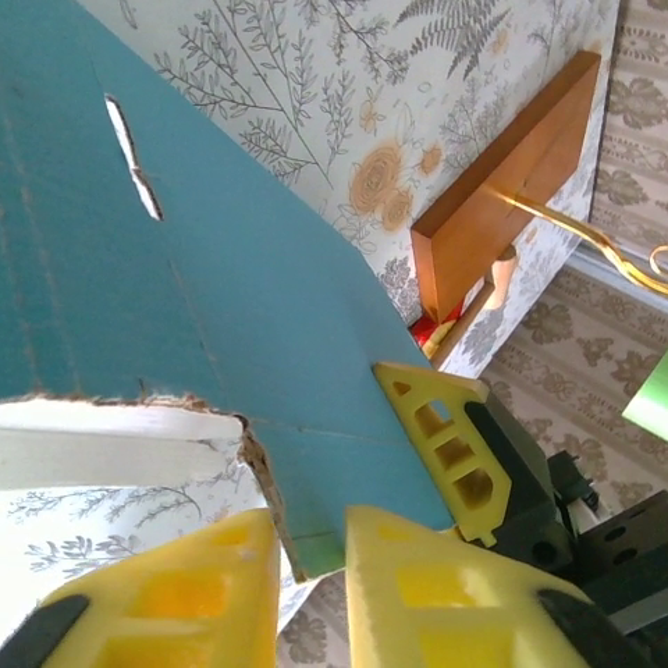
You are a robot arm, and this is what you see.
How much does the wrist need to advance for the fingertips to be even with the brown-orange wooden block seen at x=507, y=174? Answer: The approach-axis offset between the TCP and the brown-orange wooden block seen at x=507, y=174 is 35 cm.
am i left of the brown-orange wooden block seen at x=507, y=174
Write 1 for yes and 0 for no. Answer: 1
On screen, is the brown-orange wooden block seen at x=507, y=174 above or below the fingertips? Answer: In the 2D image, the brown-orange wooden block seen at x=507, y=174 is above the fingertips.
